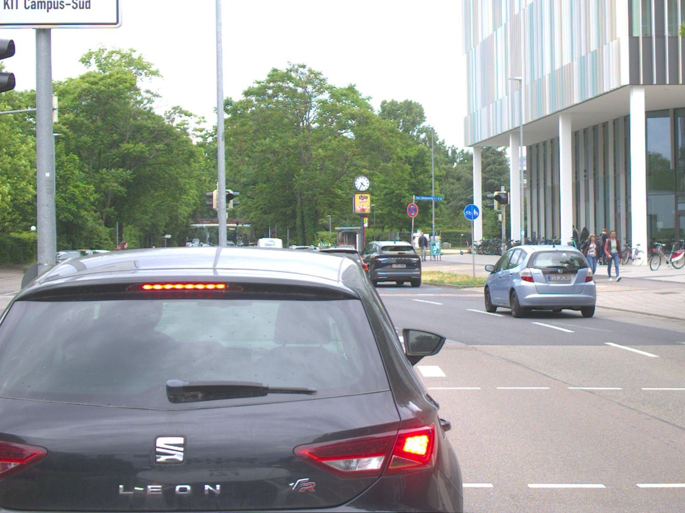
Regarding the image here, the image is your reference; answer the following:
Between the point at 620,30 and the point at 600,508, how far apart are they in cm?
6231

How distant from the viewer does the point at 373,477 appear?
4157 mm

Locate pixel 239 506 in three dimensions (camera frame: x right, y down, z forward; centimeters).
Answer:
(-28, 68, 401)

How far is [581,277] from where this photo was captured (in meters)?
29.0

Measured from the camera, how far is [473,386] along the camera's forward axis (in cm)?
1517

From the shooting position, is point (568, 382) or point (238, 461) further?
point (568, 382)

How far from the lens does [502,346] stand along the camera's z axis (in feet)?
69.7

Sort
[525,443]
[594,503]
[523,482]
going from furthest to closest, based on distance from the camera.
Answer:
1. [525,443]
2. [523,482]
3. [594,503]

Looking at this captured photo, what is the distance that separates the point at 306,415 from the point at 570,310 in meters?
25.6

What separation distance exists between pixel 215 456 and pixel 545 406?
939 centimetres

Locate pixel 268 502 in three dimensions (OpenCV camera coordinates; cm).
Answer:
(-21, 68, 406)

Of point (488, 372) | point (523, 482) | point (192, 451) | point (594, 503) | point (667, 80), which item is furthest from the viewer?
point (667, 80)

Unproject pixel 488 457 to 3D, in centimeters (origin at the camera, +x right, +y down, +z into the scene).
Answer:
(100, 137, 1006)

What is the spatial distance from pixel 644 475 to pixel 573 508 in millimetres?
1275

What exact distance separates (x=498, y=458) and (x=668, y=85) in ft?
194

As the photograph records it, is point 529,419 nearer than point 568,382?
Yes

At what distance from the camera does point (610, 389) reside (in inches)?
590

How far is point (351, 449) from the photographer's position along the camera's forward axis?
4.11m

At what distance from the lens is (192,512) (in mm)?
3983

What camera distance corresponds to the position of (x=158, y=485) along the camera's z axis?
403 cm

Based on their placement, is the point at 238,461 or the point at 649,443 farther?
the point at 649,443

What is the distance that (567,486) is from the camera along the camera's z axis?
895 centimetres

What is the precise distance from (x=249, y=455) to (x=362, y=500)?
0.34 meters
